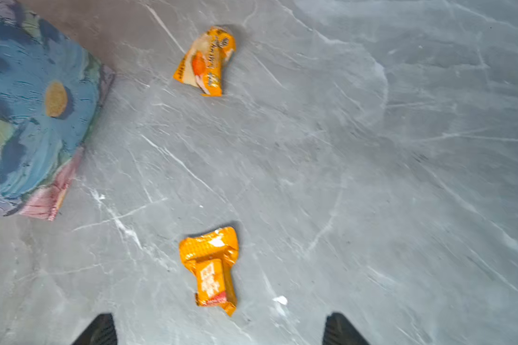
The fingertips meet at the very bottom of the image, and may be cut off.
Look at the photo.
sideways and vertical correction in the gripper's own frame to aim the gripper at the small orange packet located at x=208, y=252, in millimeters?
14 millimetres to the left, then 161 millimetres down.
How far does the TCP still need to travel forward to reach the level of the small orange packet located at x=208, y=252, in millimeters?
About 203 millimetres.
